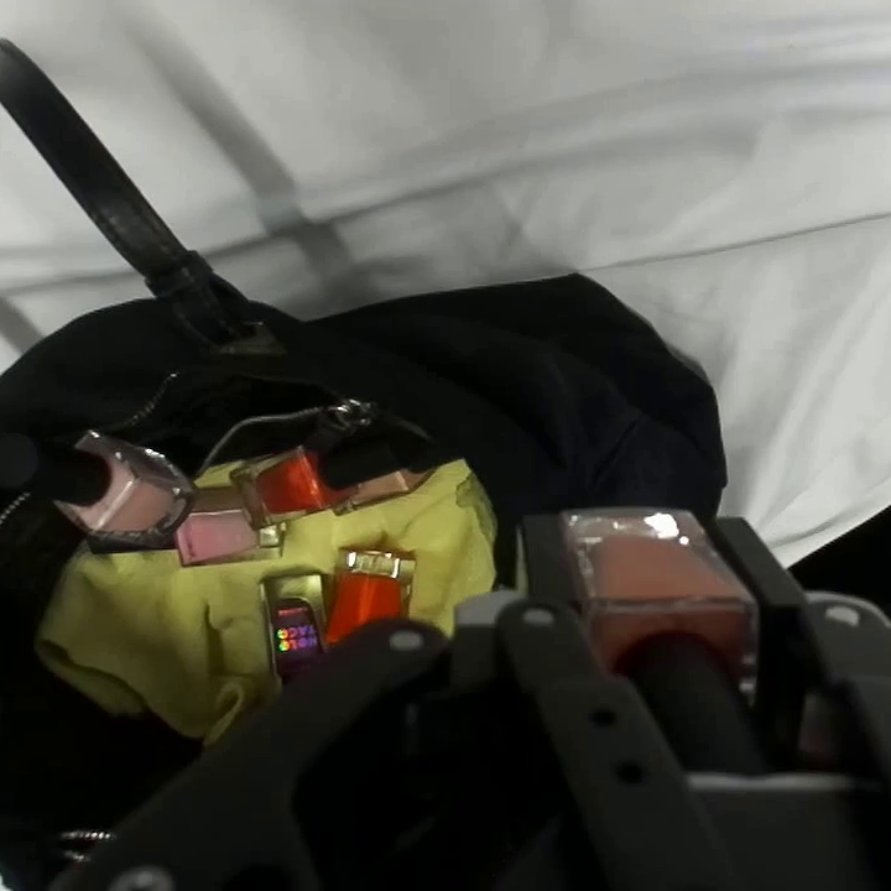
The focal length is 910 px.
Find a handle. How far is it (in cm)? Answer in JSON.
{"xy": [87, 163], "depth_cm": 24.4}
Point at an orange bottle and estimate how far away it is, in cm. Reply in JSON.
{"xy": [371, 598], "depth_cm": 40.2}
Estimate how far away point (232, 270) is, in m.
0.379
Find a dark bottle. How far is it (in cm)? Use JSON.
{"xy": [297, 626], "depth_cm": 40.9}
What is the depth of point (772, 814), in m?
0.092
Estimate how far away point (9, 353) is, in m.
0.394
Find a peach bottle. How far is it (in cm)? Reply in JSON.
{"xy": [663, 594], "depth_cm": 14.2}
